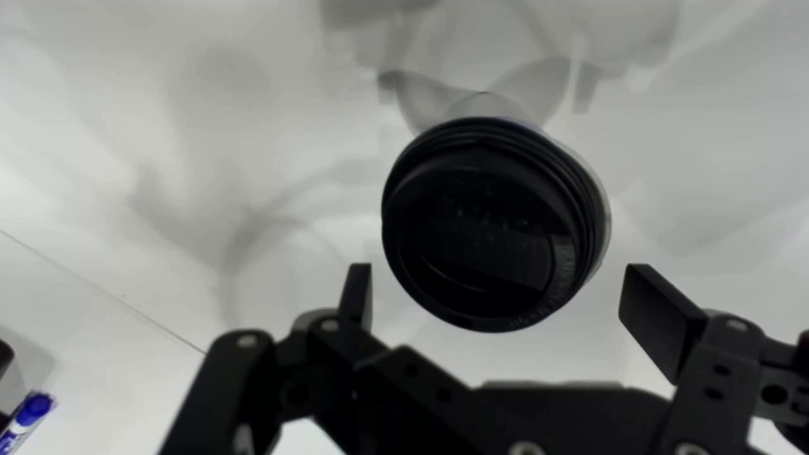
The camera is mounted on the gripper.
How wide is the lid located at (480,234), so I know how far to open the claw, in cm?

About 7.5 cm.

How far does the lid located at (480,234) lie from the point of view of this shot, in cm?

About 15.0 cm.

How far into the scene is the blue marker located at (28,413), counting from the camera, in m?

About 0.361 m.

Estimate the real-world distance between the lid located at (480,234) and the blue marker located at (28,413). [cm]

About 40.7 cm.

